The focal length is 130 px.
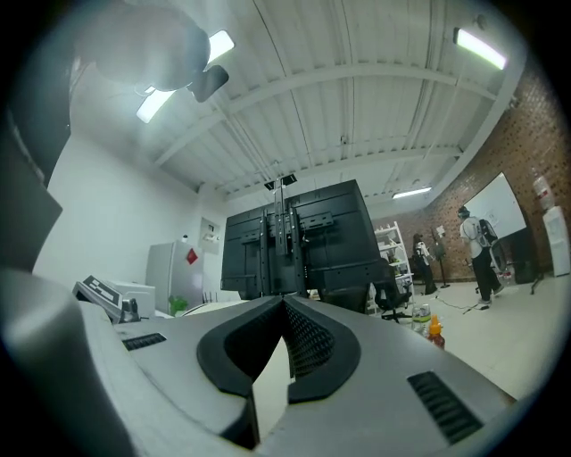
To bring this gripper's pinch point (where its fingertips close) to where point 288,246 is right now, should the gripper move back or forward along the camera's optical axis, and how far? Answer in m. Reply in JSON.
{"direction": "forward", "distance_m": 0.752}

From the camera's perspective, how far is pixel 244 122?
1.536 metres

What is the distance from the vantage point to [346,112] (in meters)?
1.432

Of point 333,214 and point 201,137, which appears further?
point 201,137

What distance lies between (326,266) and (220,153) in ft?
7.503

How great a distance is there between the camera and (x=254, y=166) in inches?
91.47

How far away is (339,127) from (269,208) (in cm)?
173.5

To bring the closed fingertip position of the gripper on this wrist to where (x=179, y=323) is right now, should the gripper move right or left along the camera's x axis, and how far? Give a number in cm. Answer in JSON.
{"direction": "left", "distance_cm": 5.2}

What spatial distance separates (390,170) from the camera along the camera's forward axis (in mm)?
2548

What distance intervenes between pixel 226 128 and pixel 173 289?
7.050ft

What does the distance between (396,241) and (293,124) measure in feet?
12.239

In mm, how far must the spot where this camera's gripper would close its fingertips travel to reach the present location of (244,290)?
974

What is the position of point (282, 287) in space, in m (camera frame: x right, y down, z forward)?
(-0.016, 0.385, 0.823)

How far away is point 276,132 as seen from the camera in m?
1.742

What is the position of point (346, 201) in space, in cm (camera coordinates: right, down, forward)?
(43.1, -18.6, 88.4)

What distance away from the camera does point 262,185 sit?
2.719m

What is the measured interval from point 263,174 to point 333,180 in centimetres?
156.4

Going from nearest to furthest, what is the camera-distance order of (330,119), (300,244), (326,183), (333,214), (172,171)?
(300,244)
(333,214)
(330,119)
(172,171)
(326,183)

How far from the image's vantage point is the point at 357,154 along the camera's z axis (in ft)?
7.125

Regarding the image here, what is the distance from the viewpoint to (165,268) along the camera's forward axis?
3.903ft

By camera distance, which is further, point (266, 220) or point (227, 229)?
point (227, 229)

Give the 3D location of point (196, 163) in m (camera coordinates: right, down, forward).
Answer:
(-1.575, -1.146, 2.026)

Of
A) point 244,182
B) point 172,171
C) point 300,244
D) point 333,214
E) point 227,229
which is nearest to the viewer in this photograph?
point 300,244

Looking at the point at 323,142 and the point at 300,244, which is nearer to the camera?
the point at 300,244

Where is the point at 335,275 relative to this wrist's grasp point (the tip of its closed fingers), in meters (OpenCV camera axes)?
(0.301, 0.221, 0.620)

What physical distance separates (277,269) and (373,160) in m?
2.626

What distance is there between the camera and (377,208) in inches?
144.61
